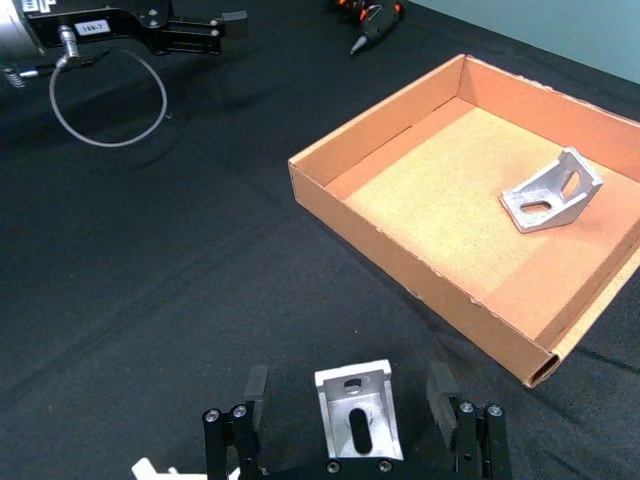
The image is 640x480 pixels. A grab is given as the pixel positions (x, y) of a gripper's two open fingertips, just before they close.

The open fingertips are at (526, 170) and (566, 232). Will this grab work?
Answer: Yes

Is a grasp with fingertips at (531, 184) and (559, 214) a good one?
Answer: No

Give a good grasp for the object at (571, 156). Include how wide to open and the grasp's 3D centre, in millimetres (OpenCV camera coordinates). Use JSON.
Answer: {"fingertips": [[536, 169], [570, 233]], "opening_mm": 60, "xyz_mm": [160, -29, 269]}

